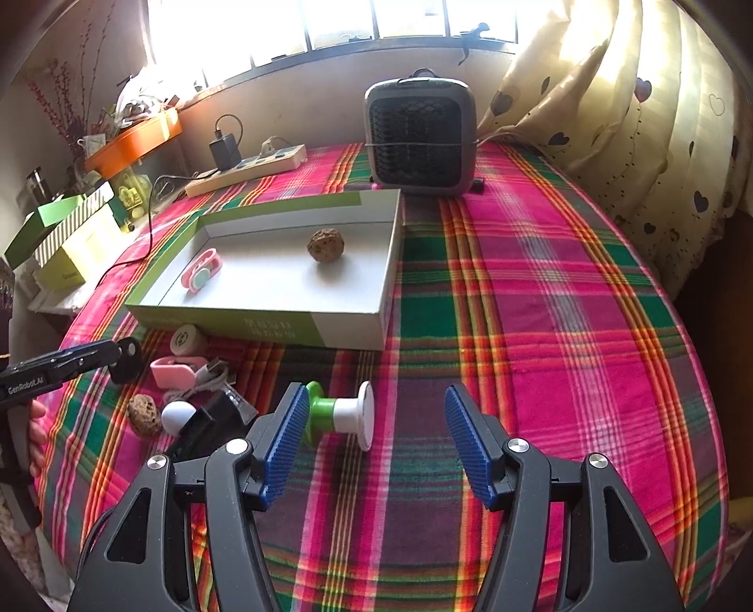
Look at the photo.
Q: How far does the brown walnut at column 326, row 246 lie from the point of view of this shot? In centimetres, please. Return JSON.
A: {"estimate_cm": 22.3}
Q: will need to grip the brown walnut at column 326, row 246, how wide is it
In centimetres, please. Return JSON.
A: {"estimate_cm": 2.9}
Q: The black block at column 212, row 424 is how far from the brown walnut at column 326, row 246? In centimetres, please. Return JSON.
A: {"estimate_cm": 15.4}
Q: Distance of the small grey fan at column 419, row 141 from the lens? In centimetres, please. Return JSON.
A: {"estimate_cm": 24.8}
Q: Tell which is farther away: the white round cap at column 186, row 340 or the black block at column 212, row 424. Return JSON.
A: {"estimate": "white round cap"}
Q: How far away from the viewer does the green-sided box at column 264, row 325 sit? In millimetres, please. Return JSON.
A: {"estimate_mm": 174}
